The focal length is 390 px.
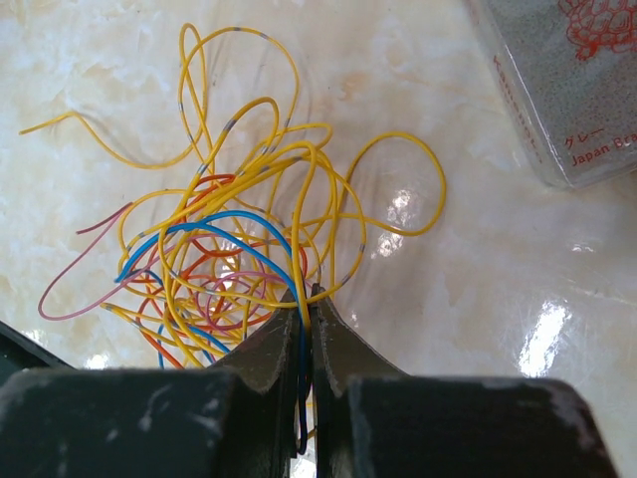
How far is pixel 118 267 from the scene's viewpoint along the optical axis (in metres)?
0.22

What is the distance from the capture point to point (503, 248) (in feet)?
0.53

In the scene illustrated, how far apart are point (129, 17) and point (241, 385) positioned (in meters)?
0.25

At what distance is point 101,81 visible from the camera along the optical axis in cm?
22.6

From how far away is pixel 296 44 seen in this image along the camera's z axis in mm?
186

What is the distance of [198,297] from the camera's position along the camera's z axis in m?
0.20

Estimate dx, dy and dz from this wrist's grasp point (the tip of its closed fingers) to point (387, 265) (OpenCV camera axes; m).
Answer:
(0.035, -0.010, 0.029)

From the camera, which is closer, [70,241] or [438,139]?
[438,139]

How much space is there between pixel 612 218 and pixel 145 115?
22.9cm

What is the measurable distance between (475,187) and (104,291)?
0.21 metres

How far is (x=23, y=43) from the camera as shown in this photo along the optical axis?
24.5 cm

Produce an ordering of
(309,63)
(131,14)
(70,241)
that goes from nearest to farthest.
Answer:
(309,63), (131,14), (70,241)

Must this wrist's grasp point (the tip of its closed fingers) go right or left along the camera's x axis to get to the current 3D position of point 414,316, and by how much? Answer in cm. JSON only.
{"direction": "right", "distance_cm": 4.7}

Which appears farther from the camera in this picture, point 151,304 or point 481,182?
point 151,304

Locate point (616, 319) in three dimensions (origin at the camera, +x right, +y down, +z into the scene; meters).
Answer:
(0.116, 0.030, 0.150)

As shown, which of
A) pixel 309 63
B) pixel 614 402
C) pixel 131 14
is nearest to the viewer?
pixel 614 402

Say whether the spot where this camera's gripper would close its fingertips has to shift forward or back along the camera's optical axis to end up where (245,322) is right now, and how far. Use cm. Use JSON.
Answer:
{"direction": "forward", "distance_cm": 3.2}

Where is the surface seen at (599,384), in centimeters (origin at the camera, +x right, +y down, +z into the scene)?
(11.1, 5.6, 15.3)

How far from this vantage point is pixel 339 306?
18.6cm

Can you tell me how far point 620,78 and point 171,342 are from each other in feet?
0.72

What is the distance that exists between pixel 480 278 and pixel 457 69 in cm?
8.9

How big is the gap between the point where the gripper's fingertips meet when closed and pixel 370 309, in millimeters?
44

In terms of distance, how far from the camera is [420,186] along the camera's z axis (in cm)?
17.1

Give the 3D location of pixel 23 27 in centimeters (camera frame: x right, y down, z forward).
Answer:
(-18.6, -13.5, 24.4)

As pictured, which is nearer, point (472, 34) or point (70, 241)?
point (472, 34)

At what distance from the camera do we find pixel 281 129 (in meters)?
0.19

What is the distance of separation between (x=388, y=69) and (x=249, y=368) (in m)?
0.15
